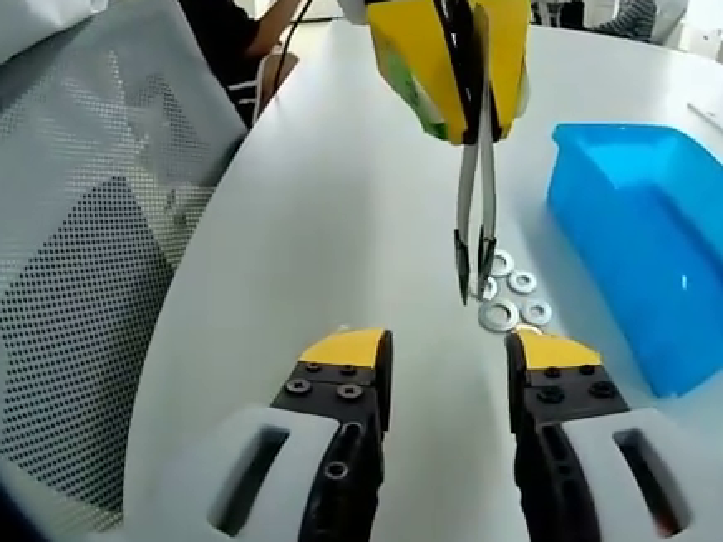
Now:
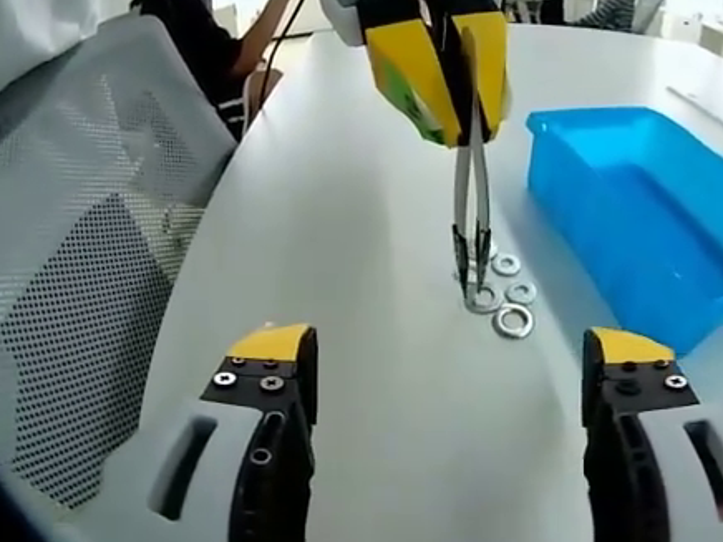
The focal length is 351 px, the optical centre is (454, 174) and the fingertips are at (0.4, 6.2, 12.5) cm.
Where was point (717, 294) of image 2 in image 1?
out of view
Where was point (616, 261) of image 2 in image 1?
[633, 287]
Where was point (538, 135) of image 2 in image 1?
[563, 148]
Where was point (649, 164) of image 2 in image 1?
[669, 186]
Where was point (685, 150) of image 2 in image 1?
[705, 172]
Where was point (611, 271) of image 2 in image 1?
[628, 297]
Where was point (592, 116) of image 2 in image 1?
[617, 132]
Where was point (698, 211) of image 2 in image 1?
[715, 238]
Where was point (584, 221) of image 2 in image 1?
[603, 242]
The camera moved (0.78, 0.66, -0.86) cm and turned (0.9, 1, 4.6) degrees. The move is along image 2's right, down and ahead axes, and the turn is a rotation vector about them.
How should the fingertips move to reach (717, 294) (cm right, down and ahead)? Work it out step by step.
Same point in image 1: out of view, so can't triangulate
Depth by eye ≈ 15.2 cm
Right of the camera ≈ 15.2 cm
Down from the camera ≈ 6.9 cm
Offset = (right, down, depth) - fingertips = (15.2, 6.9, 15.2) - (0.4, 6.2, 12.5) = (14.8, 0.7, 2.7) cm
Between the fingers? no
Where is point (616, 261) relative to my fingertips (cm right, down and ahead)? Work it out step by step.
Same point in image 1: (633, 287)
Lens distortion: too large to triangulate
Depth by eye ≈ 14.8 cm
Right of the camera ≈ 7.6 cm
Down from the camera ≈ 4.0 cm
Offset = (right, down, depth) - fingertips = (7.6, 4.0, 14.8) - (0.4, 6.2, 12.5) = (7.2, -2.2, 2.3) cm
Between the fingers? no
